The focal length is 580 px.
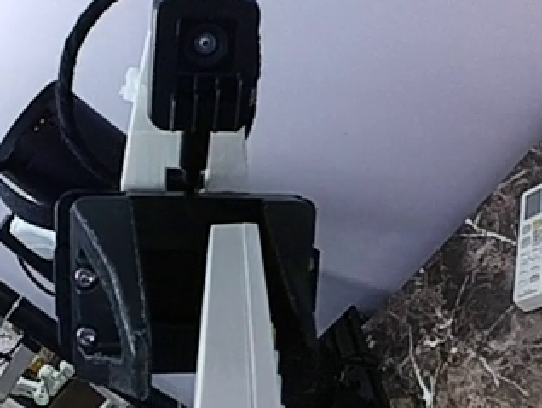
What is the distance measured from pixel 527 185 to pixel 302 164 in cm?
26.9

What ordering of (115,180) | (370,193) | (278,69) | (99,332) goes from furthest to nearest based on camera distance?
(370,193), (278,69), (115,180), (99,332)

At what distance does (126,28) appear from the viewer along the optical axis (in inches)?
24.91

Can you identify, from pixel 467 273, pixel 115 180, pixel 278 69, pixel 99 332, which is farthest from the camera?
pixel 278 69

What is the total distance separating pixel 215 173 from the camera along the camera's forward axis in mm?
242

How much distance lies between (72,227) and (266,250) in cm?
6.5

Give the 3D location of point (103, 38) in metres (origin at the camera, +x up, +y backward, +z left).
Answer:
(0.192, -0.635, 0.191)

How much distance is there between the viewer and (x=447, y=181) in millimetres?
724

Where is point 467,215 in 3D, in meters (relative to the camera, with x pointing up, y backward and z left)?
(-0.014, -0.740, -0.259)

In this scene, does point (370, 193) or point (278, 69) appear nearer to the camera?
point (278, 69)

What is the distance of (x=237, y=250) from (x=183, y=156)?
0.09 m

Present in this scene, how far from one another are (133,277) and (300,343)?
0.166ft

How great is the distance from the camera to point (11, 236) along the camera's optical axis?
1.848 ft

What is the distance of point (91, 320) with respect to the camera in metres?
0.20

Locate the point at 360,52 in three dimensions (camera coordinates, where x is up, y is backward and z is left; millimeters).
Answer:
(178, -667, -106)

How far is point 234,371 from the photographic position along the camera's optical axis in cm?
10.3

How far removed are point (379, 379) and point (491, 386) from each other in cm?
16.5

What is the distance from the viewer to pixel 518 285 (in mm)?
512

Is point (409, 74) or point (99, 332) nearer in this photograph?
point (99, 332)

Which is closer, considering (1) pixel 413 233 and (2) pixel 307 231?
(2) pixel 307 231

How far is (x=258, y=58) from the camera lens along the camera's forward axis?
0.20m

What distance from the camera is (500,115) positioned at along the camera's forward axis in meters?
0.70

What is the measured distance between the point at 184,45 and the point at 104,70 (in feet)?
1.61
